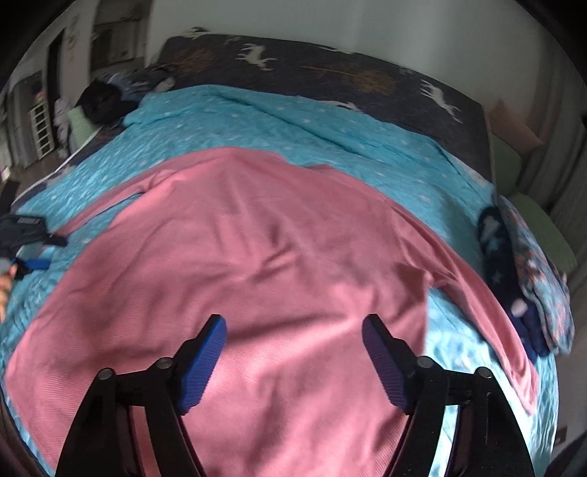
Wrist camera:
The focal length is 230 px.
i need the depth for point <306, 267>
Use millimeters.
210

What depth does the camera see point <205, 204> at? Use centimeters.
25.7

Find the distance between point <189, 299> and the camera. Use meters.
0.167

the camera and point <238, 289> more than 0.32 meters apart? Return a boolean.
false

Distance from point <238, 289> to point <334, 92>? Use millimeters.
950

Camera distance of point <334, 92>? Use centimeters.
81.6

